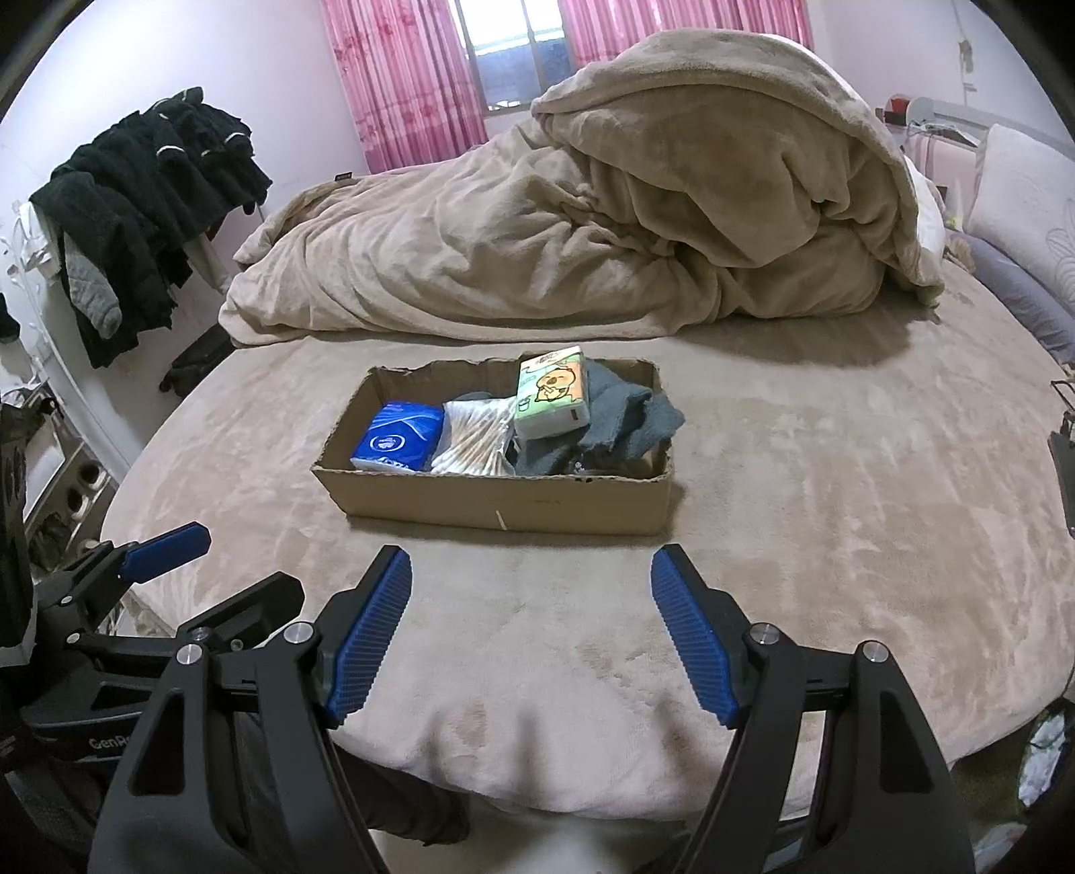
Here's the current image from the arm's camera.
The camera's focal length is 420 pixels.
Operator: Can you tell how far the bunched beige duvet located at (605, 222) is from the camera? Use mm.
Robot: Looks like 436 millimetres.
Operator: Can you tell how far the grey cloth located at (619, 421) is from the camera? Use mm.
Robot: Looks like 242 millimetres.
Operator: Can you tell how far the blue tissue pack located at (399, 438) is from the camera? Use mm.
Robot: Looks like 299 millimetres.
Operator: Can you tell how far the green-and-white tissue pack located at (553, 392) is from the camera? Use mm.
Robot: Looks like 256 millimetres.
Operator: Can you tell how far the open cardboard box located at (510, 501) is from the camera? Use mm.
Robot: Looks like 264 millimetres.
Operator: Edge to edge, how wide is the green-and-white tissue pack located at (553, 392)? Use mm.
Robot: Looks like 45 millimetres.
